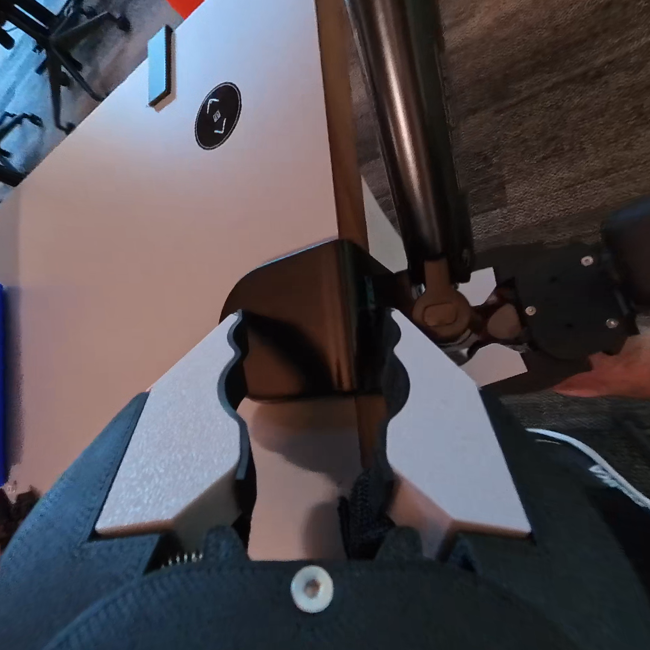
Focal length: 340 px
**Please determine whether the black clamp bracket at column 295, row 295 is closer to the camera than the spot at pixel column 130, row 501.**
No.

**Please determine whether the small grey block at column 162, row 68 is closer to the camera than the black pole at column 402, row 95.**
No.

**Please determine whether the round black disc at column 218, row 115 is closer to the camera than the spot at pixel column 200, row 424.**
No.

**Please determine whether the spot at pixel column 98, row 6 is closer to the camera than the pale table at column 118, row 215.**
No.

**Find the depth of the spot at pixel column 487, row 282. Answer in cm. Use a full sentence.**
Seen from the camera, the spot at pixel column 487, row 282 lies at a depth of 24.0 cm.

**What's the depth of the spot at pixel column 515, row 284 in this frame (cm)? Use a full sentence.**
The depth of the spot at pixel column 515, row 284 is 23.2 cm.

